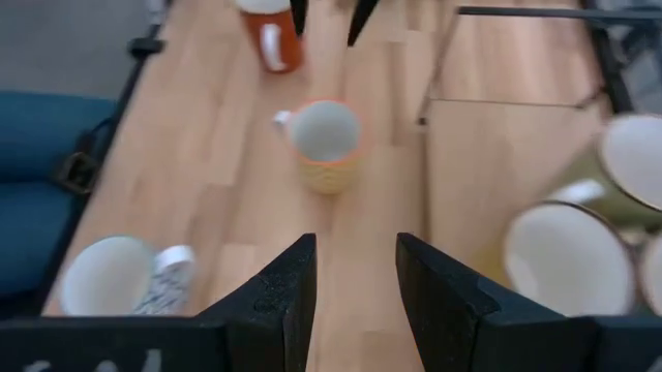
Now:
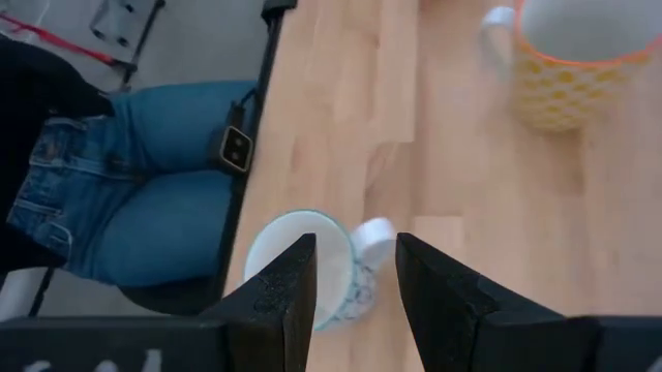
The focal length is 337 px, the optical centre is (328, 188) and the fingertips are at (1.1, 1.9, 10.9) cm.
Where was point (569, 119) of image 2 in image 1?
[331, 186]
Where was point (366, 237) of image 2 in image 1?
[168, 259]
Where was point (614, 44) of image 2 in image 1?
[344, 144]
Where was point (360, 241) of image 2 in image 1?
[162, 262]
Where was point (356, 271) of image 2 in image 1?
[153, 283]
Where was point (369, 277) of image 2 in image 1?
[168, 287]
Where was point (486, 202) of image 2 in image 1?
[274, 236]
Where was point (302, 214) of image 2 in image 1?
[120, 240]
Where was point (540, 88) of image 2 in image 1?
[311, 168]
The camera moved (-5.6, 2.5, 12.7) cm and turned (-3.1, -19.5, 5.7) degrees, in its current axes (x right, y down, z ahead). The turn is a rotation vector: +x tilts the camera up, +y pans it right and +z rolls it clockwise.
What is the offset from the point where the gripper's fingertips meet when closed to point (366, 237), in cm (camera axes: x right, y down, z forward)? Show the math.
In image 1: (168, 259)
Lens distortion: small
Without the rotation = (168, 259) rotated by (3.1, 19.5, -5.7) degrees = (300, 243)
Parallax in x = 300 − 366 = -66 px
Pixels from centre = 300 − 328 = -28 px
Depth = (focal length × move right − pixels from centre × move ahead) / parallax = (337 × (-5.6) − (-28) × 12.7) / (-66) = (-1887.2 − (-355.6)) / (-66) = -1531.6 / (-66) = 23.2 cm
Right of the camera = (x − centre x) × depth / focal length = (366 − 328) × 23.2 / 337 = 2.6 cm
Down from the camera = (y − centre y) × depth / focal length = (237 − 188) × 23.2 / 337 = 3.4 cm
From the fingertips = (right, down, depth) − fingertips = (2.6, 3.4, 23.2) − (1.1, 1.9, 10.9) = (1.5, 1.5, 12.3) cm
Between the fingers? no
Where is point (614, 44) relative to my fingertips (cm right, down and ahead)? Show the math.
In image 1: (344, 144)
Lens distortion: small
Without the rotation = (344, 144) rotated by (3.1, 19.5, -5.7) degrees = (460, 113)
Parallax in x = 460 − 614 = -154 px
Pixels from centre = 460 − 328 = 132 px
Depth = (focal length × move right − pixels from centre × move ahead) / parallax = (337 × (-5.6) − 132 × 12.7) / (-154) = (-1887.2 − 1676.4) / (-154) = -3563.6 / (-154) = 23.1 cm
Right of the camera ≈ 19.9 cm
Down from the camera ≈ -10.1 cm
From the fingertips = (right, down, depth) − fingertips = (19.9, -10.1, 23.1) − (1.1, 1.9, 10.9) = (18.8, -12.0, 12.2) cm
Between the fingers? no
